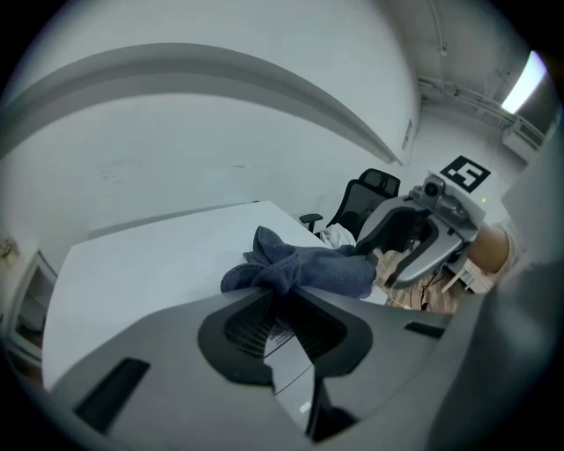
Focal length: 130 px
How far is the surface at (386, 156) from me, looking through this camera? (Unit: cm) No need to be exact. Reply in plain English.
It's 158 cm away.

I need to know which is nearer the camera, the surface at (314, 204) or the surface at (221, 219). Reply in plain English.
It looks like the surface at (221, 219) is nearer.

Say the depth of the surface at (327, 139). (Unit: cm) No need to be exact. Reply in plain English.
Approximately 87 cm.

closest to cam between the surface at (280, 147) and the surface at (189, 203)? Reply in plain English.
Going with the surface at (189, 203).

